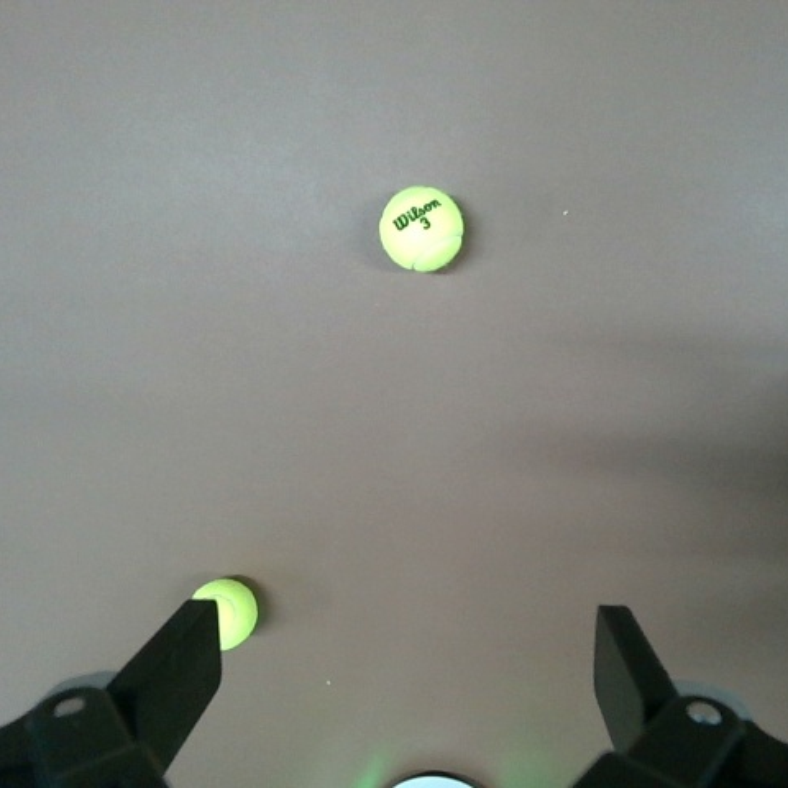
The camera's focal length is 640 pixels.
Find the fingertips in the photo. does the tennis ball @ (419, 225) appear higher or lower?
higher
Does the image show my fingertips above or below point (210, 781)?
above
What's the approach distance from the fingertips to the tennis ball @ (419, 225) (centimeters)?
35.4 centimeters
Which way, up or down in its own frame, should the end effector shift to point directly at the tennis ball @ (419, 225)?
up
